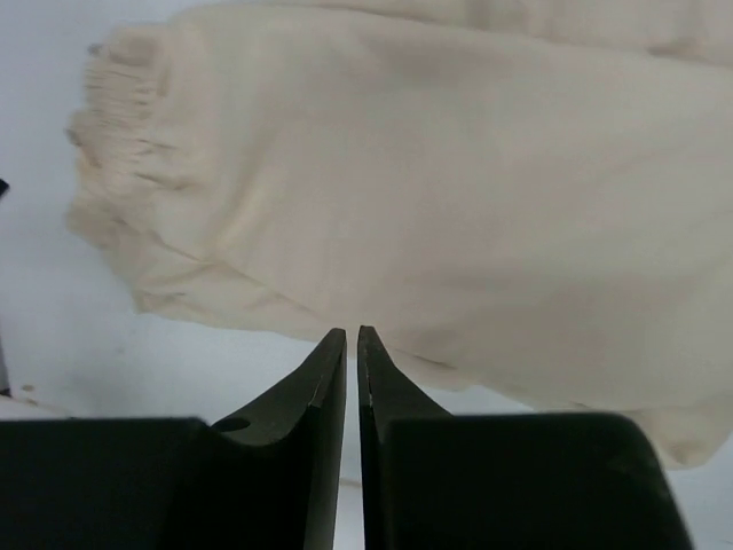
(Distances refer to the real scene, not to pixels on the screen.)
Operator: The spot at pixel (157, 109) is how far from the spot at pixel (85, 218)?
Robot: 147 millimeters.
Operator: how far away is the spot at pixel (85, 218) from the camera in this shot
Robot: 434 millimeters.
Operator: Can you tell if the spot at pixel (679, 478) is more than 100 millimeters away from the camera?
Robot: Yes.
Operator: Ranking the spot at pixel (514, 149) and the spot at pixel (380, 212) by distance from the camera, which comes out farther?
Robot: The spot at pixel (380, 212).
Operator: In this picture, how far from the camera is the spot at pixel (531, 179)?
Robot: 249 millimeters.
Operator: Range to the spot at pixel (629, 38)?
Robot: 218 millimeters.
Operator: Give an estimate of the distance between the spot at pixel (679, 478) and the spot at pixel (380, 212).
Robot: 227 millimeters.
Operator: Say the depth of the spot at pixel (157, 109).
Robot: 365 millimeters.
